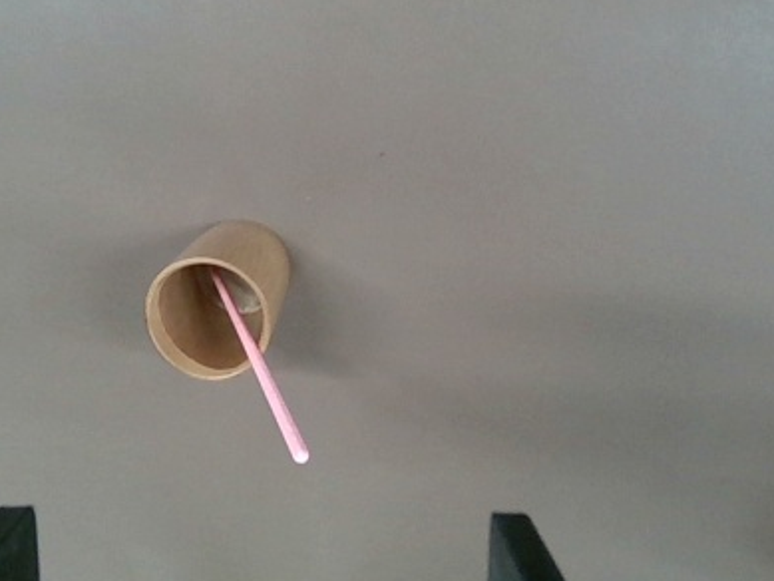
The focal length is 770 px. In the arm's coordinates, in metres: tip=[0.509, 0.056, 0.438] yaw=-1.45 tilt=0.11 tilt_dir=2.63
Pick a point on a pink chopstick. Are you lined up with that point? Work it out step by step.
Pink chopstick: at (273, 396)
Where the gripper would land: (337, 211)
Gap right in the picture ~ -0.033 m
Gap up in the picture ~ -0.083 m
Picture right, in the arm's axes = (cos(yaw), sin(yaw)) = (cos(-1.45), sin(-1.45)) = (0.121, -0.993)
Picture up, in the arm's axes = (-sin(yaw), cos(yaw)) = (0.993, 0.121)
Move = gap right * picture right + gap up * picture up = -0.033 * (0.121, -0.993) + (-0.083) * (0.993, 0.121) = (-0.086, 0.023) m
Goal = tip + move = (0.509, 0.056) + (-0.086, 0.023) = (0.423, 0.079) m
Length of the move = sqrt((-0.086)**2 + 0.023**2) = 0.089 m
Lined up (within 0.02 m)? 0.089 >= 0.02, so no
